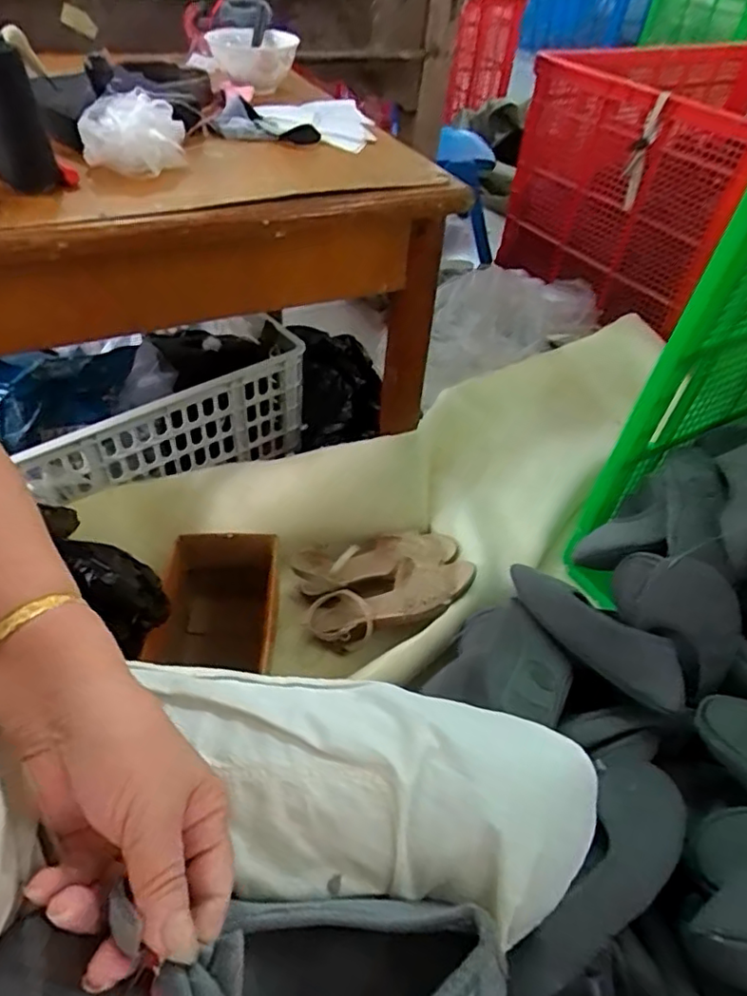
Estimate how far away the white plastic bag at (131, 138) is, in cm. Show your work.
Endpoints: (78, 131), (185, 131)
Real size ≈ 10.3 cm
Size in the image = 185 - 78 = 107 px
Focal length ≈ 600 px
Distance = focal length × real size / size in the image = 600 × 10.3 / 107 = 57.8 cm
